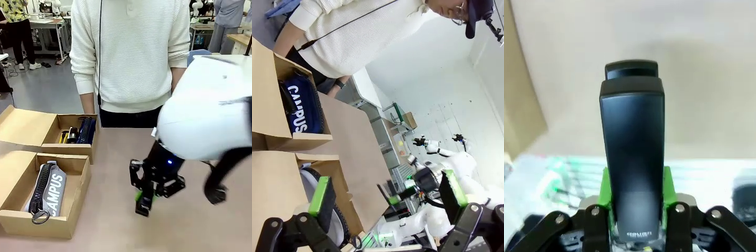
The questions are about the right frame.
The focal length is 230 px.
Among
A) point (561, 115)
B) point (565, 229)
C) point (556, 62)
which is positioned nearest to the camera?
point (565, 229)

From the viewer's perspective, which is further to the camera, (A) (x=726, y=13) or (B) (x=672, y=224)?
(A) (x=726, y=13)

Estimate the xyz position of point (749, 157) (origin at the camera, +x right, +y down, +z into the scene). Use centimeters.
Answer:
(14.8, 3.9, 25.1)

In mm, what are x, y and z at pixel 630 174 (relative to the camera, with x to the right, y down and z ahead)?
(0, 24, 111)

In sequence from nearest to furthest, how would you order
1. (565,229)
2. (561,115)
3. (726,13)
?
(565,229) → (726,13) → (561,115)

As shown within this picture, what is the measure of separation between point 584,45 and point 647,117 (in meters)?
0.176

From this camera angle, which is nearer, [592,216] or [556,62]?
[592,216]

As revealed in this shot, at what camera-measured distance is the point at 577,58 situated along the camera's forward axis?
253mm

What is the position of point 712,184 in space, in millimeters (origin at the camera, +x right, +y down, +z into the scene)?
(183, 130, 469)

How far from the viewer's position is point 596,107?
282 mm

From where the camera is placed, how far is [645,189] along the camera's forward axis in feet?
0.372

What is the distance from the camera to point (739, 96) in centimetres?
21.8

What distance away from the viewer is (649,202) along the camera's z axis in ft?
0.381

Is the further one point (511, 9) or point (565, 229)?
point (511, 9)

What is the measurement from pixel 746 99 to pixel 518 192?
54.2 centimetres

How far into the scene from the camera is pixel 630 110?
9.9 cm

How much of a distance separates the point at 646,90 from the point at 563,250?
0.084m

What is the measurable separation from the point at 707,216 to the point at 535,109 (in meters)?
0.272

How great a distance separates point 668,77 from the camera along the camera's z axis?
0.233 m

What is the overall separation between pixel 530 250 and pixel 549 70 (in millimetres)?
240

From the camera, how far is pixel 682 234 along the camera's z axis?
8.7 centimetres

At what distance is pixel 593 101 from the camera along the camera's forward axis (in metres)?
0.279

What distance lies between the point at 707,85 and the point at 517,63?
0.234 metres
